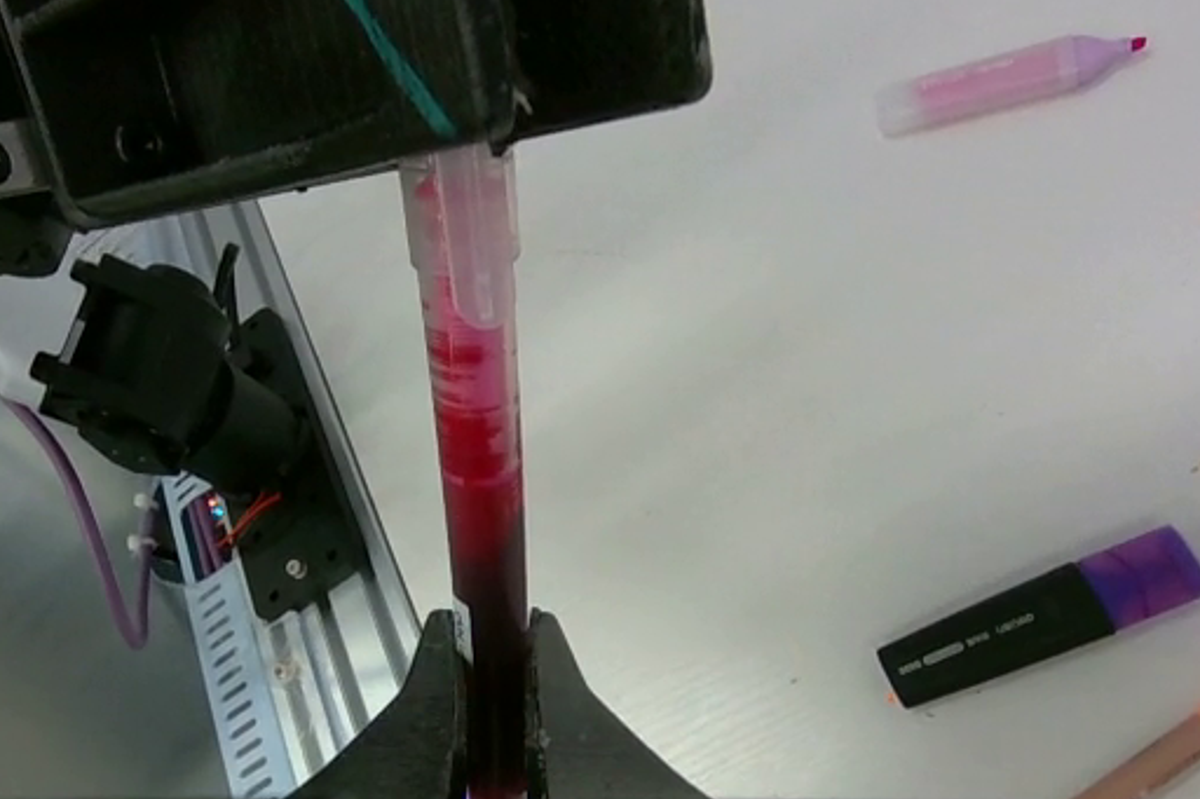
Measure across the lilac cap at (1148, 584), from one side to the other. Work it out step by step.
Physical span: about 2.6 cm
Opposite edges: (1130, 539), (1160, 613)
Apparent span = sqrt((1160 - 1130)^2 + (613 - 539)^2) = 80 px
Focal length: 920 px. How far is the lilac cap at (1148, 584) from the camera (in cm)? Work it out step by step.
Depth = focal length * physical span / apparent span = 920 * 2.6 / 80 = 29.9 cm
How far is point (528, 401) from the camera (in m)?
0.46
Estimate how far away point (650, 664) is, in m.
0.39
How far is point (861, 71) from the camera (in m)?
0.43
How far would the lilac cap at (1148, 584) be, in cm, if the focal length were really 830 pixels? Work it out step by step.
Depth = focal length * physical span / apparent span = 830 * 2.6 / 80 = 27.0 cm
